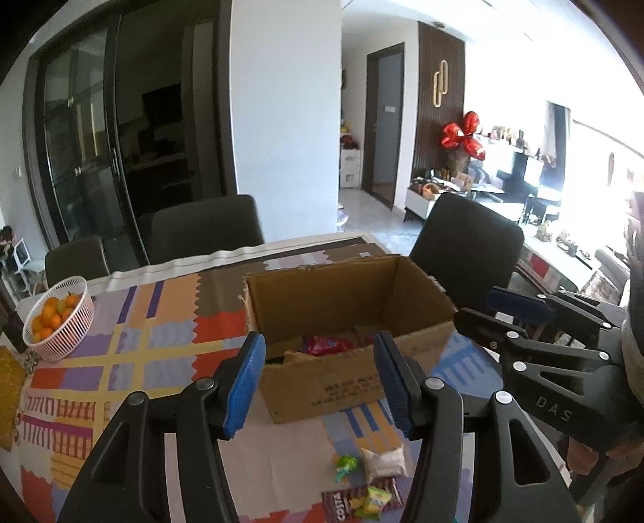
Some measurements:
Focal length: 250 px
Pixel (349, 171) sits 351.5 centimeters from the camera.
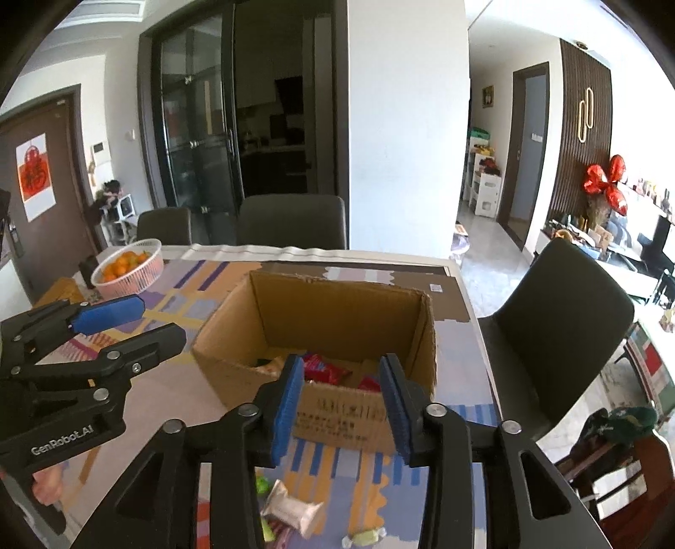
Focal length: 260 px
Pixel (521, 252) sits 235.9 centimeters from the camera.
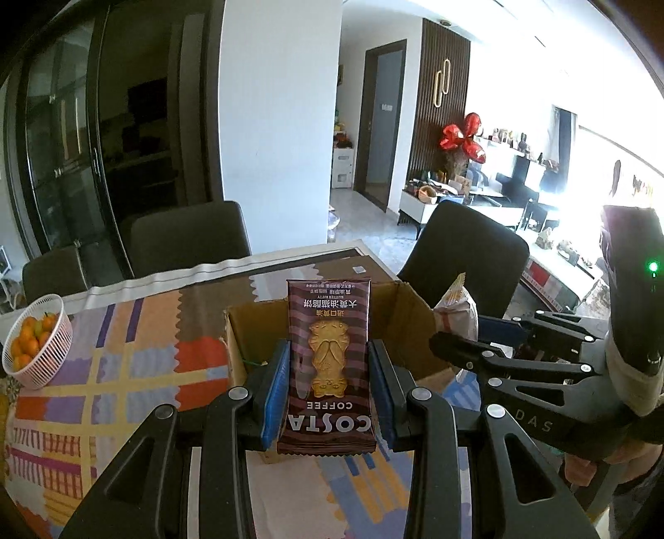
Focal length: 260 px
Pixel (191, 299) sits 50.6 centimeters from the camera.
